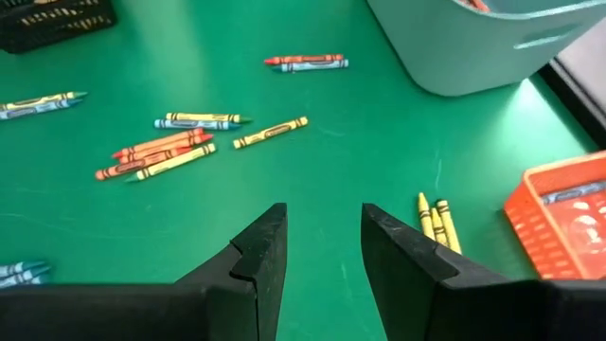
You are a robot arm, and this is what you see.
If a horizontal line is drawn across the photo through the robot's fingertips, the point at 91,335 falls below it.
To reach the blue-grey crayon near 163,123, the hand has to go left.
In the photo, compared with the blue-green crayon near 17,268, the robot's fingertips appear higher.
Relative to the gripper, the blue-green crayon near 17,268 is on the left.
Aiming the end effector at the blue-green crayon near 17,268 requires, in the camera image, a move down.
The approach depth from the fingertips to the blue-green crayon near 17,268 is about 112 mm.
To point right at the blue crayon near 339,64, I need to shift 34 mm to the right and 42 mm up.
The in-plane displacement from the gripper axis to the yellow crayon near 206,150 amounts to 104 mm to the left and 35 mm down.
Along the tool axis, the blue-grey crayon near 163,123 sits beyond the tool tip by 220 mm.
